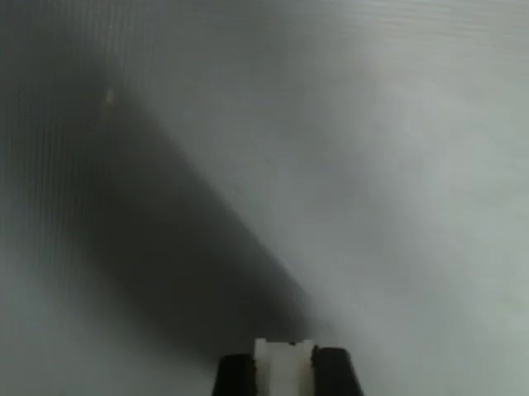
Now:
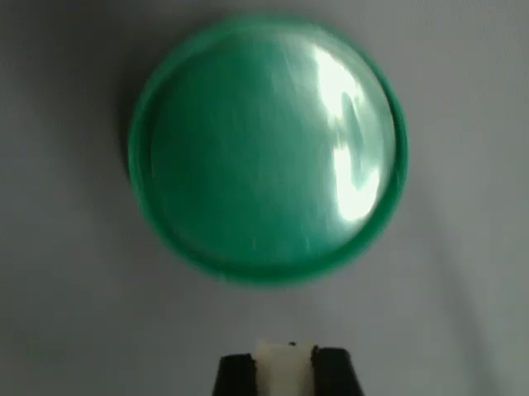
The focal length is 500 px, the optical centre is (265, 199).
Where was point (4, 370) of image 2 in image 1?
out of view
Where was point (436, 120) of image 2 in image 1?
out of view
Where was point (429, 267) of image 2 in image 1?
out of view
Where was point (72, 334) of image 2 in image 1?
out of view
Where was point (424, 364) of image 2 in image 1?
out of view
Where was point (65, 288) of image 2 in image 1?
out of view
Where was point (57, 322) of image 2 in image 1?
out of view
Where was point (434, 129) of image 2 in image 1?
out of view
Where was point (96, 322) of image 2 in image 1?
out of view
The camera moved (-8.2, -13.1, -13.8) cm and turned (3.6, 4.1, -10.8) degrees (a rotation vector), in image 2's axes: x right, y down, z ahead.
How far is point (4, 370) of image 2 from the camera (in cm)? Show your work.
In image 1: out of view, so can't triangulate
Estimated depth ≈ 20.0 cm
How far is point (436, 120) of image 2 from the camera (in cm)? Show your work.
In image 1: out of view, so can't triangulate
Estimated depth ≈ 16.6 cm
